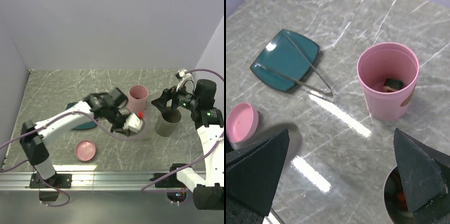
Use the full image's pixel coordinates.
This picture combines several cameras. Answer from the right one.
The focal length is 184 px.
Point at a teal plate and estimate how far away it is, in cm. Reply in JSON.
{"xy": [280, 56], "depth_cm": 56.7}
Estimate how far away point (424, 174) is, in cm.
8.9
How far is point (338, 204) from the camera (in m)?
0.41
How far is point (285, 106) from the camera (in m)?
0.52
